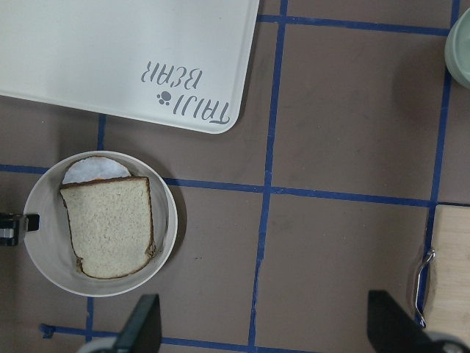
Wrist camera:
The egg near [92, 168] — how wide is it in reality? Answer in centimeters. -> 3.1 centimetres
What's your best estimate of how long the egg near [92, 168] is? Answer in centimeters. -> 7.7 centimetres
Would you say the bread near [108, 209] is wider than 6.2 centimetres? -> Yep
